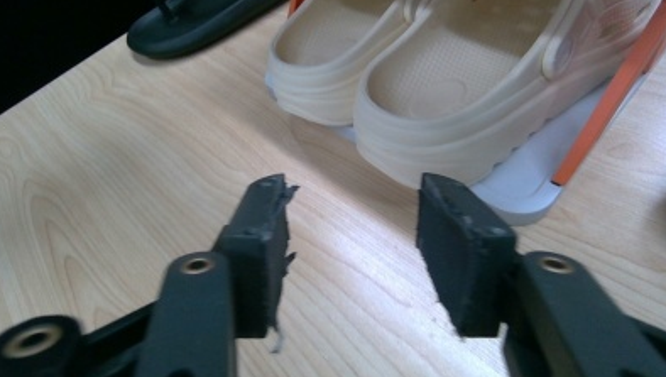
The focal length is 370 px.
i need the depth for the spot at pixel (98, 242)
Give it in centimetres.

approx. 26.2 centimetres

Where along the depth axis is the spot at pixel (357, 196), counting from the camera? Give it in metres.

approx. 0.240 metres

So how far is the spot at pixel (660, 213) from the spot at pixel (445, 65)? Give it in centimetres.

approx. 14.0 centimetres

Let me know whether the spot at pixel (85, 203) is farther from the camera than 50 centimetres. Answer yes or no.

no

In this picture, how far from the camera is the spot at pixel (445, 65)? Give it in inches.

approx. 9.0 inches

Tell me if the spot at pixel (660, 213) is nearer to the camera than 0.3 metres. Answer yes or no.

yes

